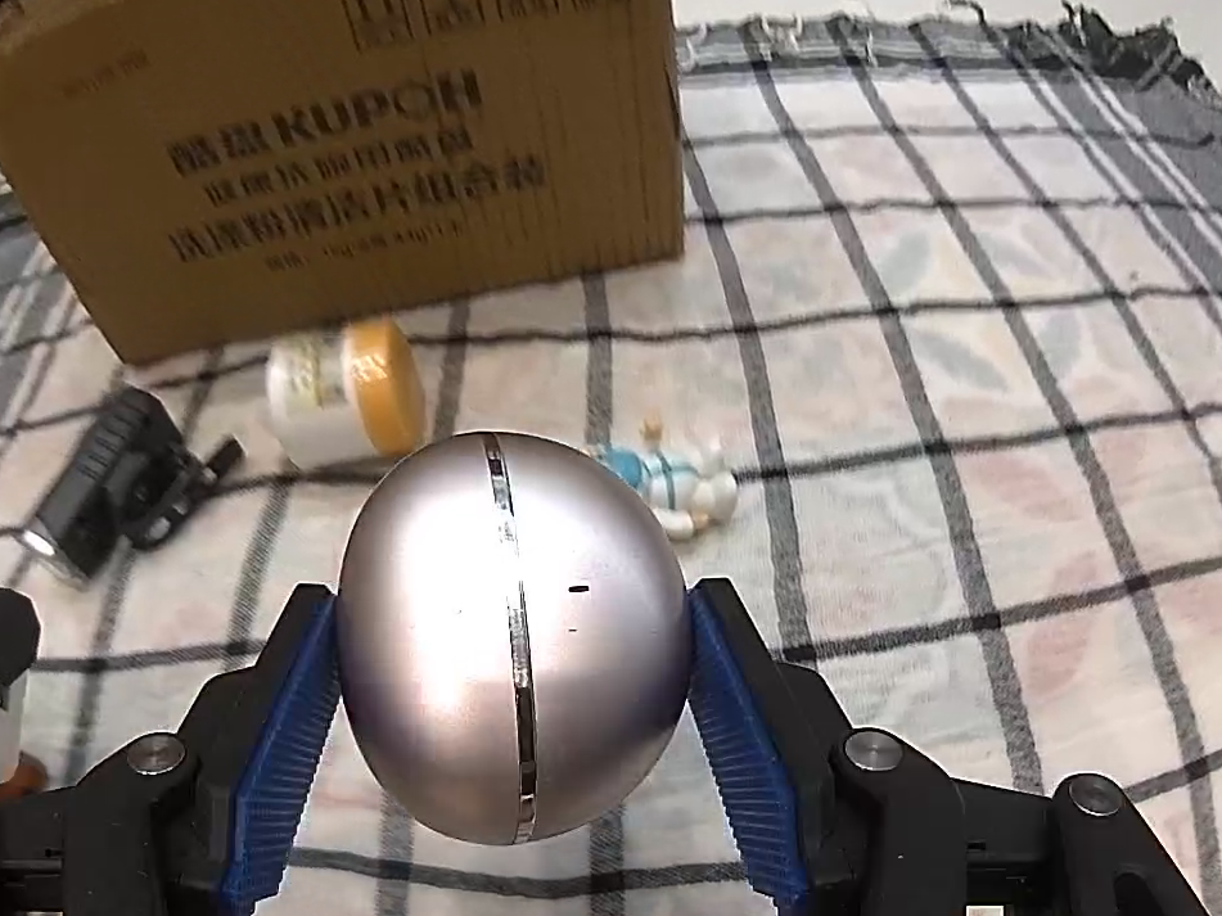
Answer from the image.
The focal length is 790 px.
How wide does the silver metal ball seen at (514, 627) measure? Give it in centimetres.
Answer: The silver metal ball seen at (514, 627) has a width of 5.0 cm.
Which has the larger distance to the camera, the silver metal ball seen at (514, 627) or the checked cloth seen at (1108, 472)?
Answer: Checking the silver metal ball seen at (514, 627) against the checked cloth seen at (1108, 472), the farther from the camera turns out to be the checked cloth.
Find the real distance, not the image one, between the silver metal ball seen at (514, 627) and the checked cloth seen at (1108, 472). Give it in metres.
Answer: The real-world distance between the silver metal ball seen at (514, 627) and the checked cloth seen at (1108, 472) is approximately 0.211 m.
